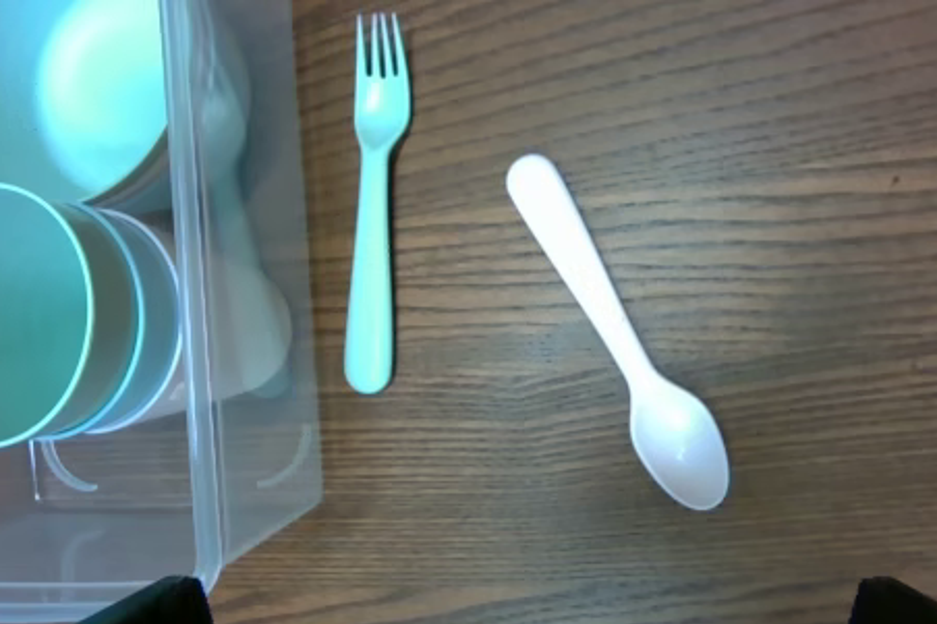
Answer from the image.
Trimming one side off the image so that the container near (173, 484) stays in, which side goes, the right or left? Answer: right
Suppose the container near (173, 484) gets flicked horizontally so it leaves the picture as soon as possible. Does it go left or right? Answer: left
